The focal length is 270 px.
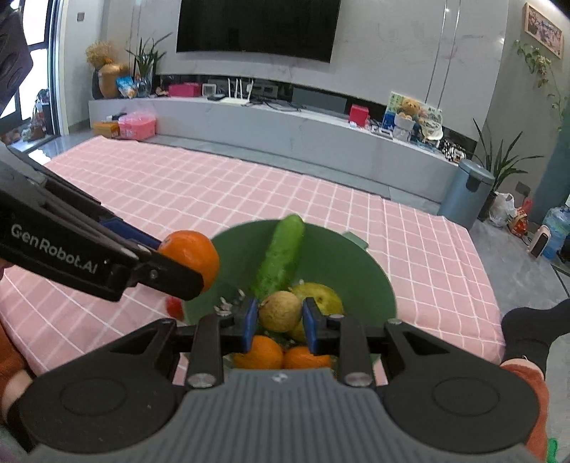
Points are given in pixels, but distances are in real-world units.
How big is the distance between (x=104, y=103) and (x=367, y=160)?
2366 millimetres

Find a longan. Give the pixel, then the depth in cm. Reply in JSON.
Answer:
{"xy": [280, 311], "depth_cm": 14.5}

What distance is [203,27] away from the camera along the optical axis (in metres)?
1.439

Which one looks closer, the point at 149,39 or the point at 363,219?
the point at 363,219

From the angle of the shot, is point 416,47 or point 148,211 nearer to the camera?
point 148,211

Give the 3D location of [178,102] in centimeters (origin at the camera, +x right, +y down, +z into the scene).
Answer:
(-77.3, -103.8, 170.3)

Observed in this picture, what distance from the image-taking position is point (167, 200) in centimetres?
44.9

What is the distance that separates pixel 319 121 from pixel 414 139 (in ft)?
2.202

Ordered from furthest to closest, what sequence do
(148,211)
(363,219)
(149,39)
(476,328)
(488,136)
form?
(149,39) > (488,136) > (363,219) > (148,211) > (476,328)

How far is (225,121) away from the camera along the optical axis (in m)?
1.715

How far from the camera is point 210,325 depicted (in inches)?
3.65

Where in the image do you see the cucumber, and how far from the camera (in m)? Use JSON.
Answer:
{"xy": [281, 261], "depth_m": 0.263}

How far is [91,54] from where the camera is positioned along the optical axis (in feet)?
5.042

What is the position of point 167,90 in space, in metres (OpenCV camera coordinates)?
(-1.004, -1.318, 1.917)

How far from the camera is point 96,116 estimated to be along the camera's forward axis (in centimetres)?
196.1

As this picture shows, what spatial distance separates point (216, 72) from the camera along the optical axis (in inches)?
68.80

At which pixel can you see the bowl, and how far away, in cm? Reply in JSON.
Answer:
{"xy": [370, 274], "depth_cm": 26.9}

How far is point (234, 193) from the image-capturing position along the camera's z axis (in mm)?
497

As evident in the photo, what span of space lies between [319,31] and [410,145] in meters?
0.962

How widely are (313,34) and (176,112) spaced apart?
3.778ft
